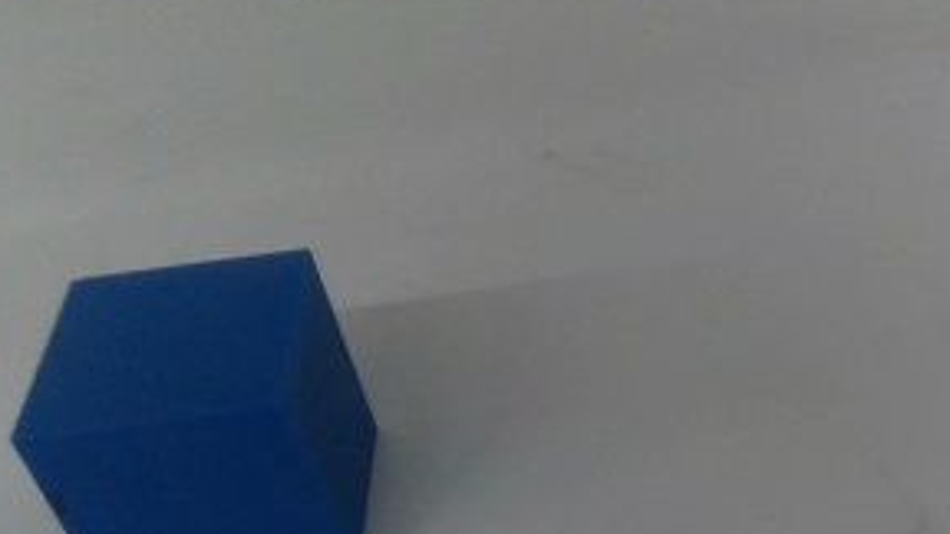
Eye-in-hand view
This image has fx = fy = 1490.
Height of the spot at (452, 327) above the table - 0 millimetres.
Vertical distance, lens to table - 223 millimetres.
